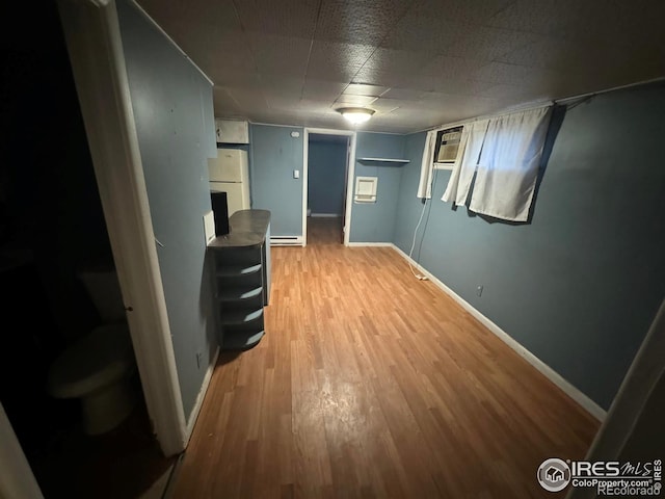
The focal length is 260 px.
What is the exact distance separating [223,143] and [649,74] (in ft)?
14.2

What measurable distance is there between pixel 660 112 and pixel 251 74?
245 centimetres

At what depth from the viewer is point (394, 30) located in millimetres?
1044

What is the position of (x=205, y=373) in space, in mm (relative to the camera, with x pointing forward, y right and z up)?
(1803, -898, -876)

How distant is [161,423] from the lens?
133cm

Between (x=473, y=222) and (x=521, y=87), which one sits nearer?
(x=521, y=87)

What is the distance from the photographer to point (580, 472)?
0.73 meters

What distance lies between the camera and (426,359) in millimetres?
2211

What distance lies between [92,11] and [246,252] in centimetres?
149

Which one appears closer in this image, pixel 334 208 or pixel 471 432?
pixel 471 432

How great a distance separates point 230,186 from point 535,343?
4225 millimetres

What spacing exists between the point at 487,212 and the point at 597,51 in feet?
5.33

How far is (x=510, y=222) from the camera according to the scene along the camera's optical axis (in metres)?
2.42

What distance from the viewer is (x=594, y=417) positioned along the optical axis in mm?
1749

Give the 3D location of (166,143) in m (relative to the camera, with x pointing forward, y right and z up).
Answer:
(1.21, -0.79, 0.50)

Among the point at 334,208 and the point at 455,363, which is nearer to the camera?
the point at 455,363

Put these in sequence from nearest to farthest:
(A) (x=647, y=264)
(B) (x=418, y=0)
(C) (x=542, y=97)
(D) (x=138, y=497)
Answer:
(B) (x=418, y=0), (D) (x=138, y=497), (A) (x=647, y=264), (C) (x=542, y=97)

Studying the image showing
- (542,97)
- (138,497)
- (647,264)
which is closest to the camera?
(138,497)

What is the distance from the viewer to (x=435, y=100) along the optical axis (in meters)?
2.13

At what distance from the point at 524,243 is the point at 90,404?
130 inches

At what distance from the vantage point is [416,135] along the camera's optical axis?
4.20 meters

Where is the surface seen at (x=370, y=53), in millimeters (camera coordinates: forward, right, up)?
(1276, 189, 978)

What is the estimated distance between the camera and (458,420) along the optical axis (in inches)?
66.6
